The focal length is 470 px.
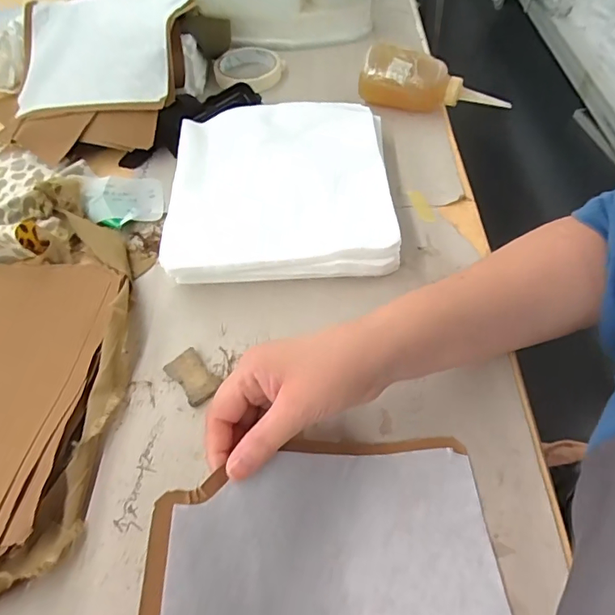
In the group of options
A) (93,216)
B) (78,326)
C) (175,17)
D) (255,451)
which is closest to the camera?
(255,451)

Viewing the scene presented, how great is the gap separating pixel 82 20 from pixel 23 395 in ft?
1.627

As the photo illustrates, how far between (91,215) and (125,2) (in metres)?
0.318

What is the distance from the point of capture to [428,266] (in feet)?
1.438

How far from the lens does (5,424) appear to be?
364 millimetres

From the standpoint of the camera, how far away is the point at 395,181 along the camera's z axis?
511 mm

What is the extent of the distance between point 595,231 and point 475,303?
0.111 metres

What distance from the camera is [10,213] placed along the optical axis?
49.2cm

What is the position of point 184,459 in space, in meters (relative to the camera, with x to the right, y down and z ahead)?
(-0.092, 0.113, 0.347)

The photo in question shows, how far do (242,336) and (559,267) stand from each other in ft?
0.823

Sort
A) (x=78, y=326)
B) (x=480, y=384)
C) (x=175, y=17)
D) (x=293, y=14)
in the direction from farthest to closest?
1. (x=293, y=14)
2. (x=175, y=17)
3. (x=78, y=326)
4. (x=480, y=384)

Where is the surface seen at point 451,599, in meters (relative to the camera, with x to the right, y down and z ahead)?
(0.088, 0.178, 0.286)

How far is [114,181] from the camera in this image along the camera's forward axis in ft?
1.672

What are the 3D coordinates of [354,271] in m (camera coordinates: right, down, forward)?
(0.042, -0.032, 0.419)

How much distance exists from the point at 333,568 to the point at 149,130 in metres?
0.479

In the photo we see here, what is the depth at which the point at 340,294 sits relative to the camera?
0.426 meters

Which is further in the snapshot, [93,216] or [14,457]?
[93,216]

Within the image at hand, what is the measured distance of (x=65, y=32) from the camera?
599 millimetres

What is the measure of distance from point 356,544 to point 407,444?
7.8 cm

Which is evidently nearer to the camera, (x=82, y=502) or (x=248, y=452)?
(x=248, y=452)

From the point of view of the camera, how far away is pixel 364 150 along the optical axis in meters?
0.486

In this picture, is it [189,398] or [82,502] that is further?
[189,398]

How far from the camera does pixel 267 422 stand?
27.8 cm
